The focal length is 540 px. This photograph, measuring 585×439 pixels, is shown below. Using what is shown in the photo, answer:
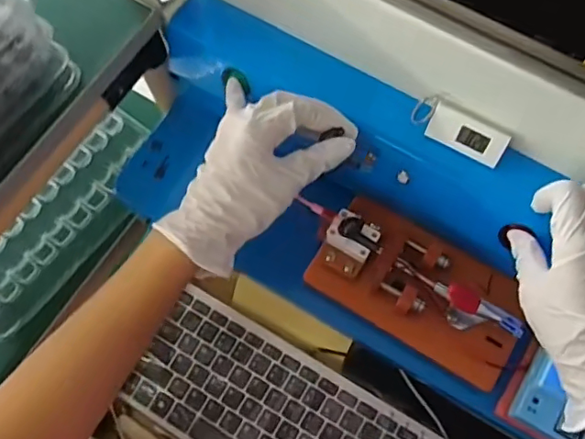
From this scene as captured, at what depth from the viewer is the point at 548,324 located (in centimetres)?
31.7

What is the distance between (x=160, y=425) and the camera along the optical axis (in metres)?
0.466

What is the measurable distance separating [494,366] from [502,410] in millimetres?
35

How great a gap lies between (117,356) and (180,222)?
0.316 ft

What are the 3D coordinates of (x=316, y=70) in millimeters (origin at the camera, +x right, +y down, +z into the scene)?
(21, -118, 440)

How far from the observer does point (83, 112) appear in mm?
422

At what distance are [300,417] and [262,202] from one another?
0.203m

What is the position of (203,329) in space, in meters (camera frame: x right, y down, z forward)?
(-0.080, 0.102, 0.487)

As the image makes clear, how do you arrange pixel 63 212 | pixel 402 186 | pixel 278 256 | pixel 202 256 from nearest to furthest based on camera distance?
pixel 202 256, pixel 402 186, pixel 278 256, pixel 63 212

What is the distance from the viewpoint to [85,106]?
0.422m

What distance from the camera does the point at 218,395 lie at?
467mm

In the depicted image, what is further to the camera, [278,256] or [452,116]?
[278,256]

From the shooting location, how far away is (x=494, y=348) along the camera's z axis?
397 mm

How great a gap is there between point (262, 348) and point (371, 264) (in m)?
0.137

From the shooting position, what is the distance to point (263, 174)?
0.362 metres

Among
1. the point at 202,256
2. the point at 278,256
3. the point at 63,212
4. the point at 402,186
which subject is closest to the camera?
the point at 202,256

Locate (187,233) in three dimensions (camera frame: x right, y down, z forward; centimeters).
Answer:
(-6.9, 1.1, 35.9)

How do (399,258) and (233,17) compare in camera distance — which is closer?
(399,258)

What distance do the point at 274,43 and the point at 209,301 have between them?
0.231m

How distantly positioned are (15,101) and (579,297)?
1.276 ft

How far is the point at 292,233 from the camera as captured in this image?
43.9 centimetres

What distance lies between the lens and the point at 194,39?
46.8 centimetres
